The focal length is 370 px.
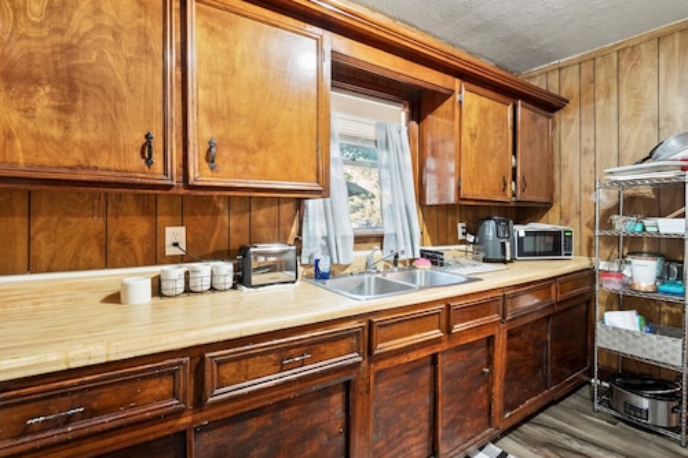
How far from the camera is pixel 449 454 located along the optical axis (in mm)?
1731

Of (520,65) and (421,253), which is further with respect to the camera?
(520,65)

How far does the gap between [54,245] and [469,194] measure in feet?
7.01

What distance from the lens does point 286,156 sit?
1593 millimetres

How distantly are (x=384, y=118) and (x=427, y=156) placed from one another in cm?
38

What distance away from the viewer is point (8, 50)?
1110 millimetres

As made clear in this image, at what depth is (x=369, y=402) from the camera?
1.45 metres

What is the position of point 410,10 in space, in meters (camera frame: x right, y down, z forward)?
(0.40, -1.31, 2.16)

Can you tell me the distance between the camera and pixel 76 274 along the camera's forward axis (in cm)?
144

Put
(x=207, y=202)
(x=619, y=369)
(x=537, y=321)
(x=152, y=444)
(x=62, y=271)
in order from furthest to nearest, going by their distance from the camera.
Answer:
(x=619, y=369) > (x=537, y=321) > (x=207, y=202) > (x=62, y=271) > (x=152, y=444)

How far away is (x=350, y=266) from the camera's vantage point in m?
2.15

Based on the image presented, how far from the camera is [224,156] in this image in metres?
1.45

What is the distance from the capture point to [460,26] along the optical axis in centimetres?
231

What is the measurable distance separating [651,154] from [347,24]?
197 cm

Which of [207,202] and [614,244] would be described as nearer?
[207,202]

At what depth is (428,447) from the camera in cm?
169

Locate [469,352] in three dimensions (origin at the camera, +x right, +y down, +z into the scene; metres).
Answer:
(0.63, 0.62, 1.81)

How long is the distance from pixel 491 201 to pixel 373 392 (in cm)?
159

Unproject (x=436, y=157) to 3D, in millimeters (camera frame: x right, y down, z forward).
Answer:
(618, -473, 2384)

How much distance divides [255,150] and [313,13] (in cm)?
67

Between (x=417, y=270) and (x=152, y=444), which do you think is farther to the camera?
(x=417, y=270)

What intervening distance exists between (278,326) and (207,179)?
24.7 inches

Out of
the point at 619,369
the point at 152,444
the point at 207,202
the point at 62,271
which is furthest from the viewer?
the point at 619,369
